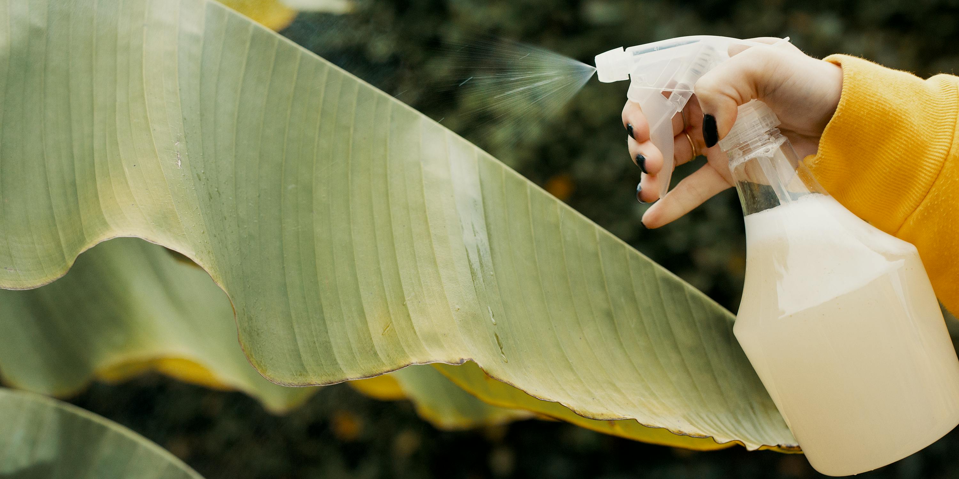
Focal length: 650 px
The spray nozzle is at a depth of 35.3cm.
